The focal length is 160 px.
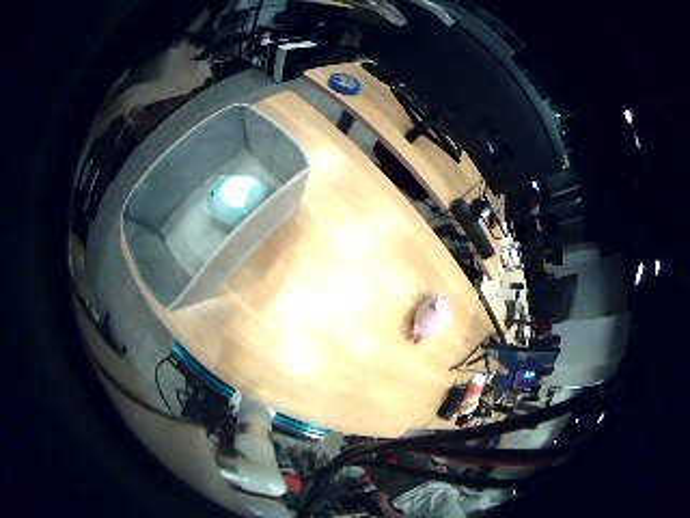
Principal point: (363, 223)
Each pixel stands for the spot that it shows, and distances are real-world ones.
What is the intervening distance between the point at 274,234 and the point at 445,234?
1.106 meters

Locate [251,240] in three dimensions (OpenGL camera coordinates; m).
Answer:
(-0.202, -0.002, -0.265)

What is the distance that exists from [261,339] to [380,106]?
0.813 m

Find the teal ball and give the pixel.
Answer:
[238,195]

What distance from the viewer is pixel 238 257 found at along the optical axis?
0.878ft

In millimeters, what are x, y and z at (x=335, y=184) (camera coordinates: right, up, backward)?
(-71, 154, -439)

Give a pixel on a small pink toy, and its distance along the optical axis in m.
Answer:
(430, 318), 0.407 m

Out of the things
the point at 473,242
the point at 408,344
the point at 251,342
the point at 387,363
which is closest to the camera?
the point at 251,342

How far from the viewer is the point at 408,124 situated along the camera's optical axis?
541 mm

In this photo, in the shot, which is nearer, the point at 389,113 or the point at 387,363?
the point at 387,363

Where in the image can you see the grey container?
[173, 270]

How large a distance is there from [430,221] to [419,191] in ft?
2.402

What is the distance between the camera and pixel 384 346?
16.23 inches

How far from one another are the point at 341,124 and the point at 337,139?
1.901 feet

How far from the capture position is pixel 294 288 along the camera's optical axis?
13.74 inches

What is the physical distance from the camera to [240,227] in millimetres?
191

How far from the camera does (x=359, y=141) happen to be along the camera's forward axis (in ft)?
4.522

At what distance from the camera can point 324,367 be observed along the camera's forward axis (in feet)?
1.099

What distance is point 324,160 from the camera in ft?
1.438

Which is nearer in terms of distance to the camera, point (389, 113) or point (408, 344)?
point (408, 344)
